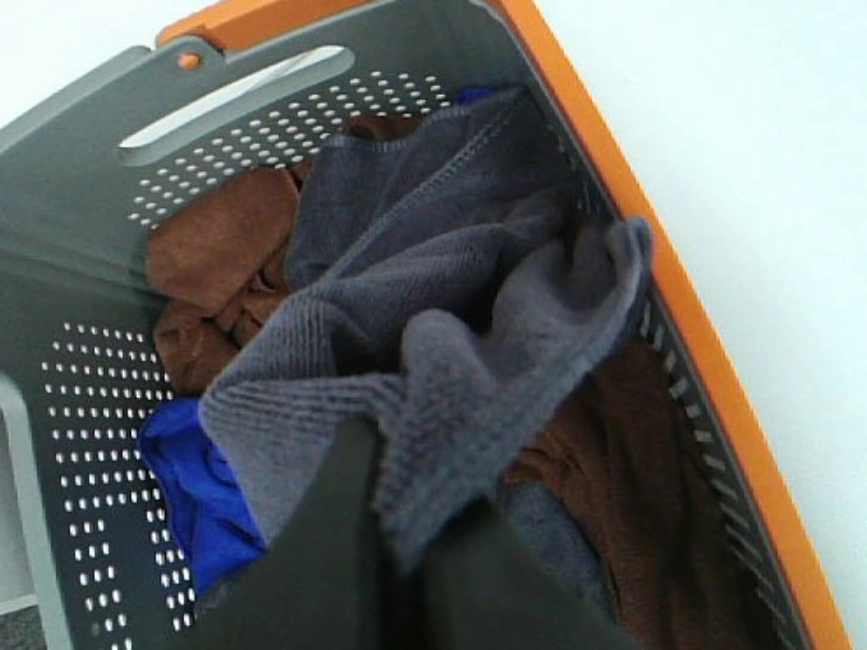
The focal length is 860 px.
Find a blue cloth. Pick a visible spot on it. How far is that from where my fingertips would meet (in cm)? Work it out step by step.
Where the fingertips would meet: pixel (384, 481), depth ≈ 12.1 cm
Blue cloth: pixel (195, 484), depth ≈ 42.6 cm
Ahead = object depth − fingertip depth = 42.6 − 12.1 = 30.5 cm
Right of the fingertips ≈ -9.3 cm
Down from the fingertips ≈ 8.1 cm
Straight-line distance = √(ahead² + right² + down²) = √(30.5² + (-9.3)² + 8.1²) = 32.9 cm
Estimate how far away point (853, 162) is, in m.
0.437
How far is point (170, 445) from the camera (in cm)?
43.1
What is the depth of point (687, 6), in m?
0.475
